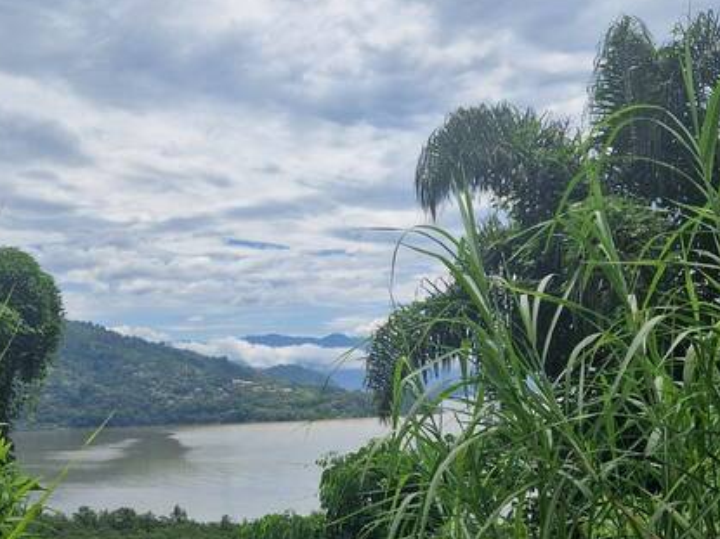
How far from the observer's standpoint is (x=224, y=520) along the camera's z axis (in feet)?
45.3

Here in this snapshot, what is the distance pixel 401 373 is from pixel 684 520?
0.34 meters

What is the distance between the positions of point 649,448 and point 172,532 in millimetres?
13109

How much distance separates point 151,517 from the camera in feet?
47.4

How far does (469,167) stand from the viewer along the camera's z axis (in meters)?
9.87

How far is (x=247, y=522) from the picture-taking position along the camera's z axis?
654 centimetres

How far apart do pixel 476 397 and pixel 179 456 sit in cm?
1899

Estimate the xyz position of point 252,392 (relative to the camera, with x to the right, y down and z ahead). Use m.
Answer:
(-2.83, 3.24, 23.07)

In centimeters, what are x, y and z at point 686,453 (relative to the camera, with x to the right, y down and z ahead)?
(28, 16, 77)

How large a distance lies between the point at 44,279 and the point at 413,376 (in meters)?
17.8

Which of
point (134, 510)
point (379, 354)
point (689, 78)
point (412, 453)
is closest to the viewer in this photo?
point (689, 78)

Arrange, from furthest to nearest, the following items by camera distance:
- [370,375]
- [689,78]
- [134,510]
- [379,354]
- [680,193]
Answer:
[134,510], [680,193], [370,375], [379,354], [689,78]

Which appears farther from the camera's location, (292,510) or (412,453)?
(292,510)

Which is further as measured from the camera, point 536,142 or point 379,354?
point 536,142

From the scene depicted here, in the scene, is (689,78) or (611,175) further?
(611,175)

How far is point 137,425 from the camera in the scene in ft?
72.2

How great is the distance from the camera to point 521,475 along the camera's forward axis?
0.76 metres

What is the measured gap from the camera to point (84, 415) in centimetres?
2013

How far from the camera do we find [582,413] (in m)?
0.75

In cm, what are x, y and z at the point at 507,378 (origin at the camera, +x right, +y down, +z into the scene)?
(12, 9, 73)

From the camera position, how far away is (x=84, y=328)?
26.5 meters

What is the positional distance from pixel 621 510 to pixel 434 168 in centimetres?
969

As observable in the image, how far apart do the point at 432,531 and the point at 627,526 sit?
1.65 feet
